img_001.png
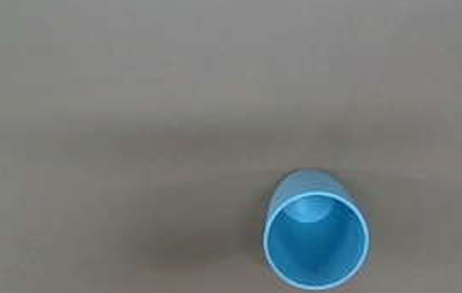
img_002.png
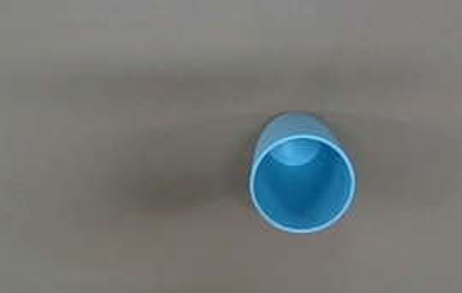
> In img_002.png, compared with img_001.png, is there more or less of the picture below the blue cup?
more
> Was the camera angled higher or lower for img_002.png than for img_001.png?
lower
